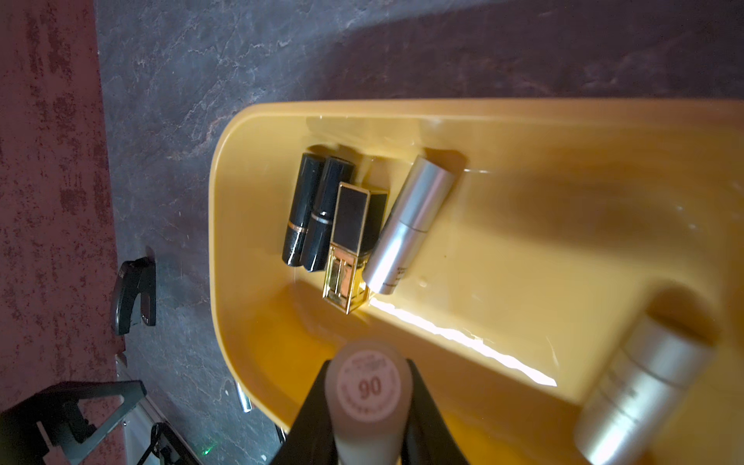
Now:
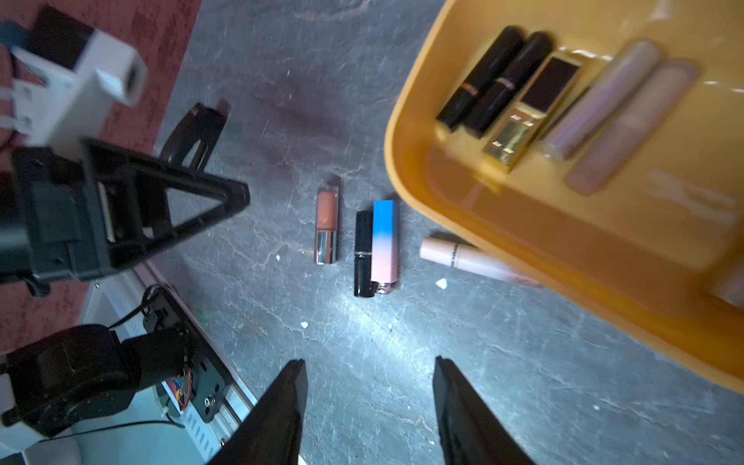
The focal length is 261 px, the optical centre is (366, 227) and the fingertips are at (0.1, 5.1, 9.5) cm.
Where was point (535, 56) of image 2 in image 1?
[334, 185]
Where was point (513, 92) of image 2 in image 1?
[329, 227]
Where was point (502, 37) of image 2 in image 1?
[303, 166]
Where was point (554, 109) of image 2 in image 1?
[367, 240]
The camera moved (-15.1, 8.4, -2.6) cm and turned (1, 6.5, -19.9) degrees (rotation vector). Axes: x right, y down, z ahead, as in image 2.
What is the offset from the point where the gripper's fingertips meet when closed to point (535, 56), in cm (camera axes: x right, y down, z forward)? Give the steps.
Same point in image 1: (334, 185)
Lens distortion: small
With the camera's turn undone = (334, 185) rotated by (-1, -6.5, 19.9) degrees = (320, 175)
Disparity in x = 320 - 535 = -215 px
Pixels from centre = 320 - 366 = -46 px
Depth = (focal length * move right - pixels from centre * move ahead) / disparity = (261 * (-15.1) - (-46) * (-2.6)) / (-215) = (-3941.1 - 119.6) / (-215) = -4060.7 / (-215) = 18.9 cm
Right of the camera: about 12.2 cm
Down from the camera: about -11.5 cm
From the fingertips = (right, down, depth) - fingertips = (12.2, -11.5, 18.9) - (0.1, 5.1, 9.5) = (12.1, -16.6, 9.4) cm
Between the fingers? no
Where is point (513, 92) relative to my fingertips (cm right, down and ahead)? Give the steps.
Same point in image 1: (329, 227)
Lens distortion: small
With the camera's turn undone = (329, 227) rotated by (-1, -6.5, 19.9) degrees = (300, 213)
Disparity in x = 300 - 513 = -213 px
Pixels from centre = 300 - 366 = -66 px
Depth = (focal length * move right - pixels from centre * move ahead) / disparity = (261 * (-15.1) - (-66) * (-2.6)) / (-213) = (-3941.1 - 171.6) / (-213) = -4112.7 / (-213) = 19.3 cm
Right of the camera: about 10.9 cm
Down from the camera: about -9.3 cm
From the fingertips = (right, down, depth) - fingertips = (10.9, -9.3, 19.3) - (0.1, 5.1, 9.5) = (10.8, -14.4, 9.8) cm
Between the fingers? no
